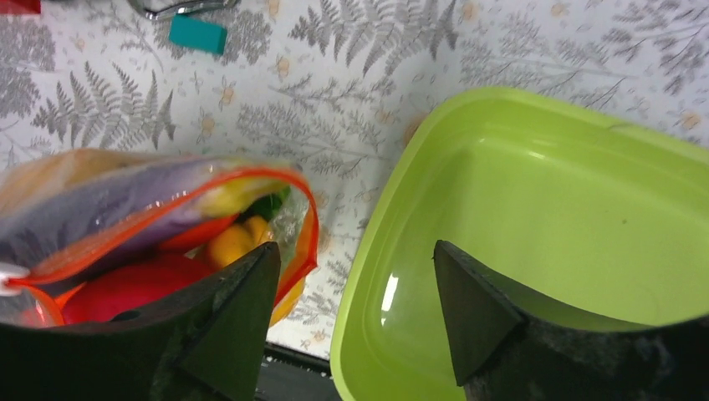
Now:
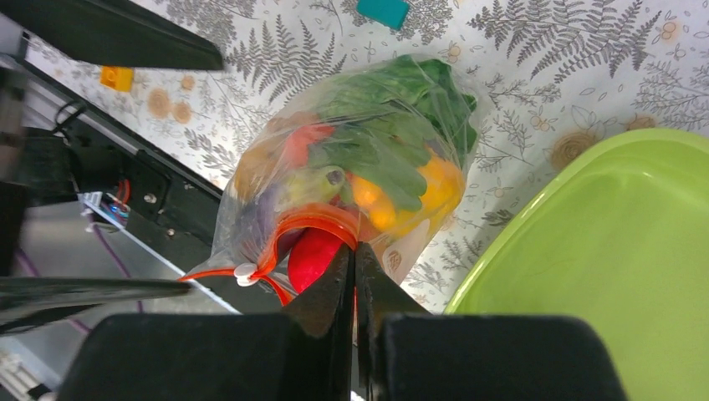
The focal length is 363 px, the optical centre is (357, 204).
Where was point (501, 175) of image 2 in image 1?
[363, 178]
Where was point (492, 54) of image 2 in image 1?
[321, 60]
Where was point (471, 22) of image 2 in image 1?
[291, 34]
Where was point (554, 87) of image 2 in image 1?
[387, 79]
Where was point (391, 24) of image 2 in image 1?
[212, 50]
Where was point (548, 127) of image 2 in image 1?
[393, 119]
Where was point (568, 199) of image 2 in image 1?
[433, 185]
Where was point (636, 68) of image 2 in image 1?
[453, 48]
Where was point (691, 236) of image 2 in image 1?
[549, 192]
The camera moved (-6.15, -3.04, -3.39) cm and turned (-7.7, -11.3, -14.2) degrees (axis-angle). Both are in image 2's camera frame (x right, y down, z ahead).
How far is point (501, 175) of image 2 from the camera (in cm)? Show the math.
Match in image 1: (363, 178)
Lens distortion: small
With the camera's turn undone = (363, 178) rotated by (7.7, 11.3, 14.2) degrees = (449, 139)
Parallax in x = 449 - 501 = -52 px
Pixels from centre = 449 - 357 = 92 px
Depth = (focal length * move right - pixels from centre * move ahead) / parallax = (363 * (-6.15) - 92 * (-3.39)) / (-52) = (-2232.45 - (-311.88)) / (-52) = -1920.57 / (-52) = 36.9 cm
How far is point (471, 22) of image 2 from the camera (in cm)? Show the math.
Match in image 1: (291, 34)
Lens distortion: small
With the camera's turn undone = (291, 34) rotated by (7.7, 11.3, 14.2) degrees = (413, -32)
Parallax in x = 413 - 471 = -58 px
Pixels from centre = 413 - 357 = 56 px
Depth = (focal length * move right - pixels from centre * move ahead) / parallax = (363 * (-6.15) - 56 * (-3.39)) / (-58) = (-2232.45 - (-189.84)) / (-58) = -2042.61 / (-58) = 35.2 cm
